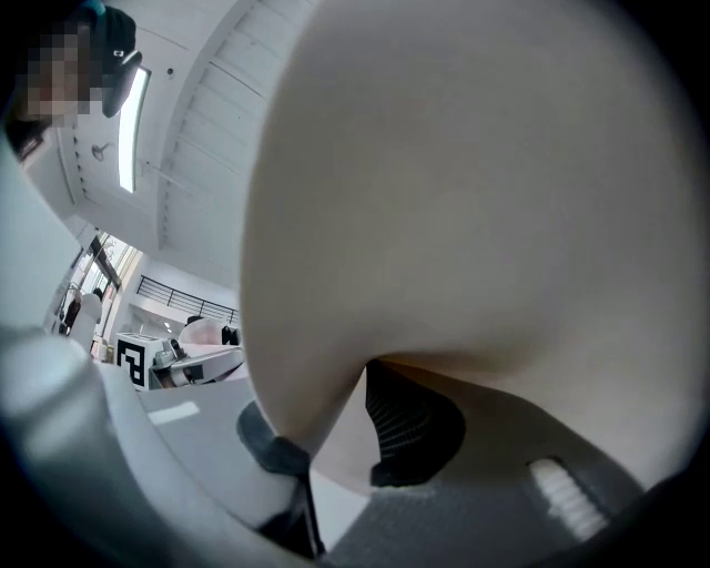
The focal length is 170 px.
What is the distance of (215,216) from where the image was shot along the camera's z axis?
1.650 m

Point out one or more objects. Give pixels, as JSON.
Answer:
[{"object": "cloth", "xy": [467, 221]}]
